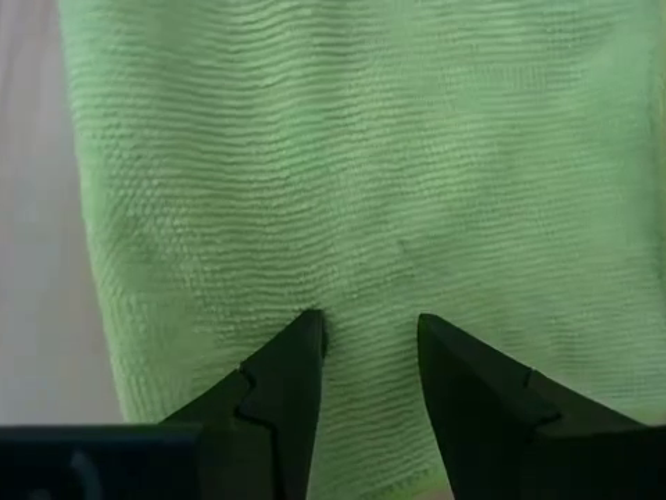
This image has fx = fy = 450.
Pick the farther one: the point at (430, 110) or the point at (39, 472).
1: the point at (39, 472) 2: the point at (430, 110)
2
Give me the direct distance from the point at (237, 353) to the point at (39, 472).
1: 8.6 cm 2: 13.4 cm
1
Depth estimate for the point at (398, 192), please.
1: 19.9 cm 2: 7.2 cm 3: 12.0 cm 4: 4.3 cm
3
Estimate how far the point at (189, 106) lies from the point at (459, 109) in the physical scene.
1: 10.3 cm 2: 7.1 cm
2
